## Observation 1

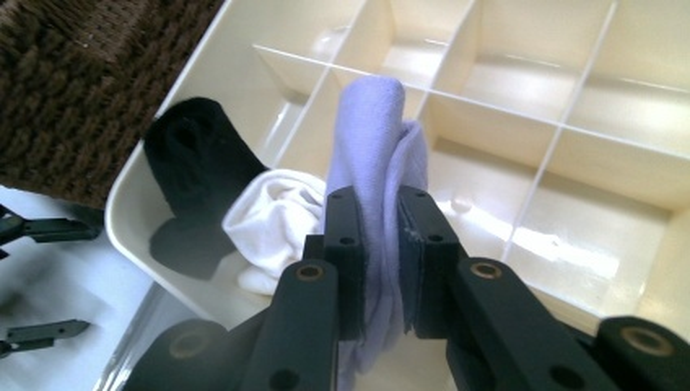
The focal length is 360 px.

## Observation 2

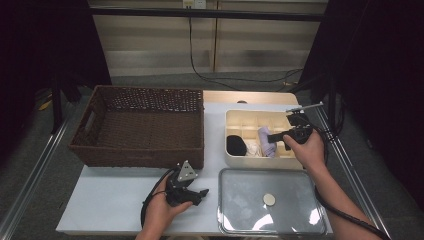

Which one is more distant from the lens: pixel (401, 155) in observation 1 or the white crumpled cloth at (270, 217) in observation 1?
The white crumpled cloth at (270, 217) in observation 1

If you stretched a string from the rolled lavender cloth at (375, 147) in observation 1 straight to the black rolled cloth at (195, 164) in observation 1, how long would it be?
0.108 meters

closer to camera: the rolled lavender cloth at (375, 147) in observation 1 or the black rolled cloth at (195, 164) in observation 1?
The rolled lavender cloth

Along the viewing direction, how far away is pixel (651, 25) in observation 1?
0.154 meters

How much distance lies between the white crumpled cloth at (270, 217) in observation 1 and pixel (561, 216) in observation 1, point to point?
0.139 meters

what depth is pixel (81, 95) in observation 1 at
0.213 meters

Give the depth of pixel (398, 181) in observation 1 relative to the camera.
0.095 meters

